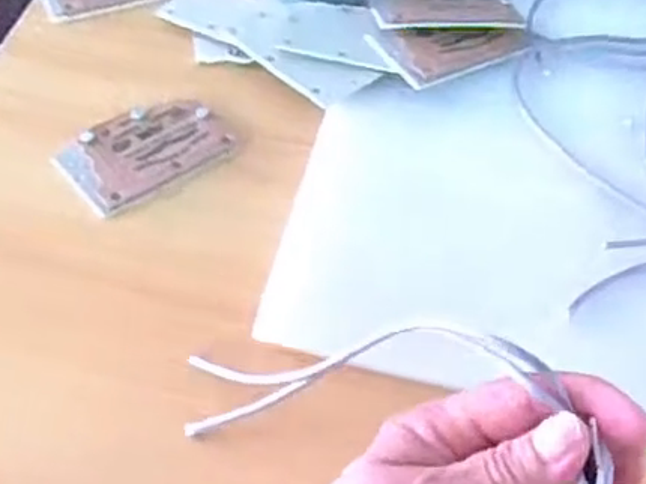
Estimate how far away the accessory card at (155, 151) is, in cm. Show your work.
Edge pixels: (74, 188), (213, 111)
Physical size: about 8.3 cm
Size in pixels = sqrt((213 - 74)^2 + (188 - 111)^2) = 159 px
Focal length: about 880 px
Distance = focal length * physical size / size in pixels = 880 * 8.3 / 159 = 45.9 cm
